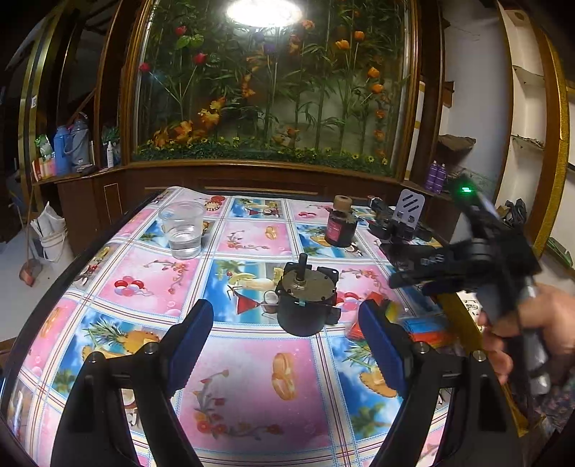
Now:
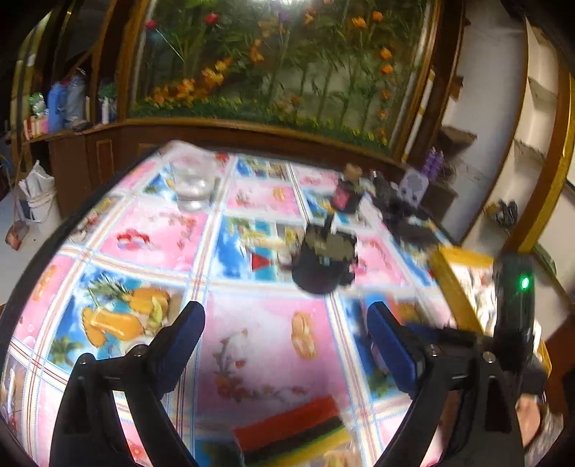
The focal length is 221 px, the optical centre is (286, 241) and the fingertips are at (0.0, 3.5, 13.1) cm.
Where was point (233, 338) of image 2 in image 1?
[214, 378]
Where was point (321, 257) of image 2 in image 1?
[297, 299]
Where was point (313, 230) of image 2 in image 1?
[292, 271]
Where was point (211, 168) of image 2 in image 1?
[198, 215]
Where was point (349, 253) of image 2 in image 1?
[328, 291]
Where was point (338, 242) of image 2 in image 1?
[317, 281]
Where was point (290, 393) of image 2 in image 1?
[267, 431]
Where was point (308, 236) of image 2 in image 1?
[285, 279]
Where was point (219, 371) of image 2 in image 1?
[199, 408]
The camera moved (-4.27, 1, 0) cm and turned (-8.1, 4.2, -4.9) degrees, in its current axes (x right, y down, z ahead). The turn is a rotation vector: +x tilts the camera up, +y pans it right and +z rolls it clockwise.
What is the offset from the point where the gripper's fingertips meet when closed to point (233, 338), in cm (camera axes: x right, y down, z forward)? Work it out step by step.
In image 1: (214, 378)
Lens distortion: too large to triangulate
Depth ≈ 18.3 cm
Right of the camera ≈ -4.8 cm
Down from the camera ≈ 8.7 cm
From the fingertips = (right, down, depth) − fingertips = (-4.8, 8.7, 18.3) − (0.0, 3.5, 13.1) = (-4.8, 5.2, 5.2) cm
Is that point where the fingertips would close? no
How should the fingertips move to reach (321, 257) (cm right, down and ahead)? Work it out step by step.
In image 1: (297, 299)
Lens distortion: small
With the camera's turn undone = (297, 299) rotated by (8.1, -4.2, 4.9) degrees = (277, 267)
Shift in x = 277 − 321 = -44 px
Pixels from centre = 277 − 286 = -9 px
Depth = (focal length × move right − pixels from centre × move ahead) ÷ shift = (221 × (-4.27) − (-9) × 0) ÷ (-44) = (-943.67 − 0) ÷ (-44) = -943.67 ÷ (-44) = 21.4 cm
Right of the camera = (x − centre x) × depth ÷ focal length = (321 − 286) × 21.4 ÷ 221 = 3.4 cm
Down from the camera = (y − centre y) × depth ÷ focal length = (257 − 241) × 21.4 ÷ 221 = 1.5 cm
From the fingertips = (right, down, depth) − fingertips = (3.4, 1.5, 21.4) − (0.0, 3.5, 13.1) = (3.4, -2.0, 8.3) cm
Is that point where the fingertips would close? no
